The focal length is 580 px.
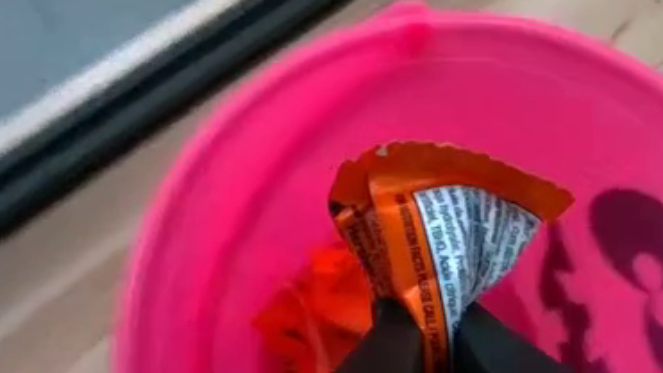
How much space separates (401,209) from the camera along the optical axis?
0.315 feet

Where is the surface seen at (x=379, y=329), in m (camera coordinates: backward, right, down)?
(-0.090, 0.008, 0.023)

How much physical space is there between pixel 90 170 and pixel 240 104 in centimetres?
13.4

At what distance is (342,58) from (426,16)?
0.84 inches

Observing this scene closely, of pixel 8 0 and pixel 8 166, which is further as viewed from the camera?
pixel 8 0

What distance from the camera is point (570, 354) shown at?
19.3 centimetres

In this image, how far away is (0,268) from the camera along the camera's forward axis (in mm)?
220

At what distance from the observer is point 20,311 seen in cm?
21.5

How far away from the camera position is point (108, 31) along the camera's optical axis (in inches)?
47.82

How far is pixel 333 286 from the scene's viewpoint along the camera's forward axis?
17.3cm

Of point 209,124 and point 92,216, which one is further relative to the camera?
point 92,216

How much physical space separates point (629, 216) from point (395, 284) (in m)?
0.098

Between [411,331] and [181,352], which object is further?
[181,352]

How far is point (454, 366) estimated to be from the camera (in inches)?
3.39

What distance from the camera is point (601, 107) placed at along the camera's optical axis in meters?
0.140

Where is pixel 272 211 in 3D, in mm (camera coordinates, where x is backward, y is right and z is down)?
(-161, -16, 7)

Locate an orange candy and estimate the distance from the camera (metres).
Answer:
[433, 238], 0.094 metres
